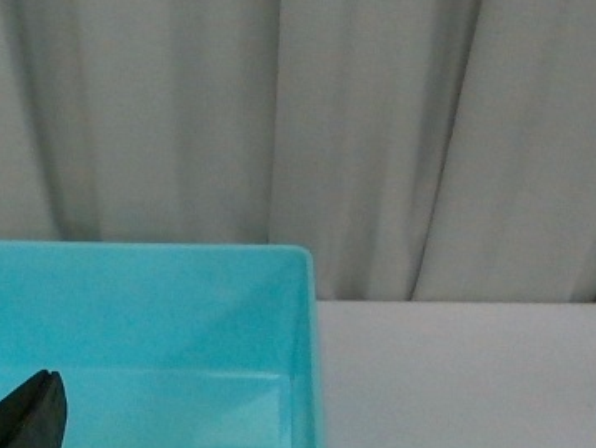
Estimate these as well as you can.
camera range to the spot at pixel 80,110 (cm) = 45.0
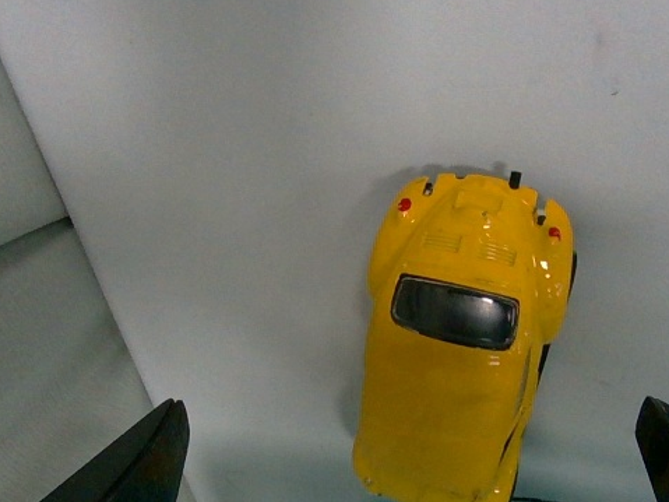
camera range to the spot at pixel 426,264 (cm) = 11.9
